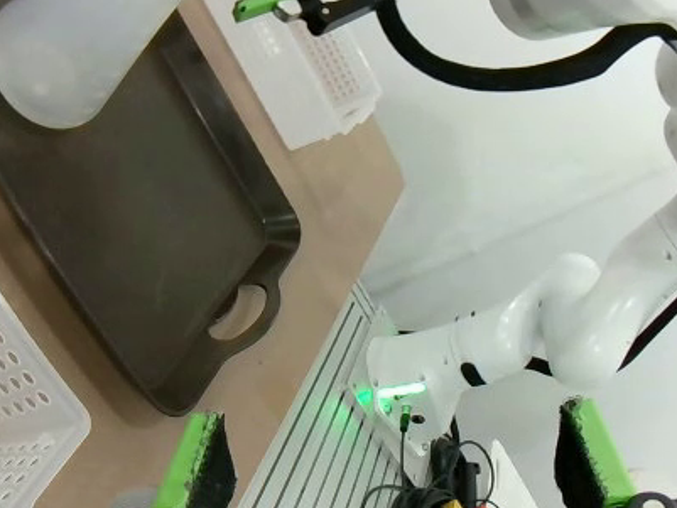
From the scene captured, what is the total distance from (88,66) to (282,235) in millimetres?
283

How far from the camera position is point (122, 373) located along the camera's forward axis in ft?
1.253

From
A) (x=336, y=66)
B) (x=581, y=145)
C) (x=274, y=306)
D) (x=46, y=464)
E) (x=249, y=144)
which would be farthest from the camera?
(x=581, y=145)

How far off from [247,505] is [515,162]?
1257mm

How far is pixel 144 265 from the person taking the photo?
1.428 ft

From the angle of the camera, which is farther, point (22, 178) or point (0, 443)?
point (22, 178)

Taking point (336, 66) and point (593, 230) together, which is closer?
point (336, 66)

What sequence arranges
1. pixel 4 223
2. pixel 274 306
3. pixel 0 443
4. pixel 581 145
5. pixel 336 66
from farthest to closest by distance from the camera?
pixel 581 145 → pixel 336 66 → pixel 274 306 → pixel 4 223 → pixel 0 443

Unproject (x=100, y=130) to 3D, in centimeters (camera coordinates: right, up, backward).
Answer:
(-18.2, 9.3, -43.7)

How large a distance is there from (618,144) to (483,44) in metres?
0.471

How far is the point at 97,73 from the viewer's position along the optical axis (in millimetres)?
361

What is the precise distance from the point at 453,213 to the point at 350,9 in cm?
144.0

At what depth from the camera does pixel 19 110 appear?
362mm

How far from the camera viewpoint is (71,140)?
1.336ft

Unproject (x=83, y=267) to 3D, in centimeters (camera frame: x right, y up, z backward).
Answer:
(-16.9, -1.0, -38.3)

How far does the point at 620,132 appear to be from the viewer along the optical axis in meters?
1.507

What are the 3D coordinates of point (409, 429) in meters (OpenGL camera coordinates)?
(0.125, -0.316, -1.064)

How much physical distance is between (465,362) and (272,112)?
542 millimetres

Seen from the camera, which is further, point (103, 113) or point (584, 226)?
point (584, 226)

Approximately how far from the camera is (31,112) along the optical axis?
14.36 inches

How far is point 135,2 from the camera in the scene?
32.5cm

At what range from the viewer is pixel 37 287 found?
34.6cm

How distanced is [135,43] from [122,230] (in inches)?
5.42
